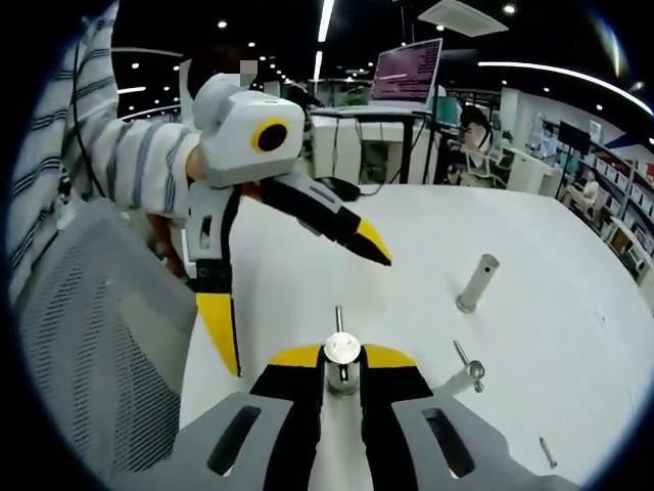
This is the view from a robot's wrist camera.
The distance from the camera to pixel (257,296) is 22 centimeters.
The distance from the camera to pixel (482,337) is 17 centimeters.
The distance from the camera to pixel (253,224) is 33 centimeters.
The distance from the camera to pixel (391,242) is 29 centimeters.
